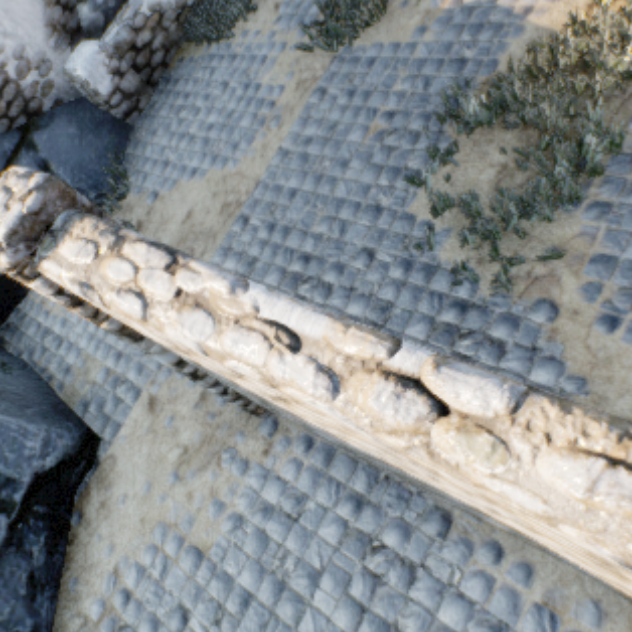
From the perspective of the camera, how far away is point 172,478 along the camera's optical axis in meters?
6.79

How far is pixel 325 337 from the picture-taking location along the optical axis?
9.26 ft

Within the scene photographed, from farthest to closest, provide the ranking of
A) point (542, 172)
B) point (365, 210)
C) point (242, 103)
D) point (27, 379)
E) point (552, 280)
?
point (242, 103)
point (27, 379)
point (365, 210)
point (542, 172)
point (552, 280)

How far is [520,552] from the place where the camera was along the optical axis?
481cm

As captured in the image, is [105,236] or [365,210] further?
[365,210]

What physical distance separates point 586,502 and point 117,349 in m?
7.08

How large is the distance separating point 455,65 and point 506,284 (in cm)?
307

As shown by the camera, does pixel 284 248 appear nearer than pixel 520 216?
No

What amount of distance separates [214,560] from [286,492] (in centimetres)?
98

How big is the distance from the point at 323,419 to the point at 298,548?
9.18ft

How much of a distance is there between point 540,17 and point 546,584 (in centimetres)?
575

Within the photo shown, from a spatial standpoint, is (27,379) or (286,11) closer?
(27,379)

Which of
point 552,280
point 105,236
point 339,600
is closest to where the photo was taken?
point 105,236

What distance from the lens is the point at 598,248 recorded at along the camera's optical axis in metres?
5.59

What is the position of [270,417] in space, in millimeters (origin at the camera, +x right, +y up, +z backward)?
(-474, -1039, -6501)

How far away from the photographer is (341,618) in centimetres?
523

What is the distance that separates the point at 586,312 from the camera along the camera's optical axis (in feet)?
17.7

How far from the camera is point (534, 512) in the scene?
2.15 m

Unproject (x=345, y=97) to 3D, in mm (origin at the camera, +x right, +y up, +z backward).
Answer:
(345, 2728, -8159)

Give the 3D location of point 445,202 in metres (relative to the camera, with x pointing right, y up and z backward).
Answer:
(1.27, 1.12, -6.46)

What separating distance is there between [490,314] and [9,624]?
5.72 meters

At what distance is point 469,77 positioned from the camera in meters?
7.00

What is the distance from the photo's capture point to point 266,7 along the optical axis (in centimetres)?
1009
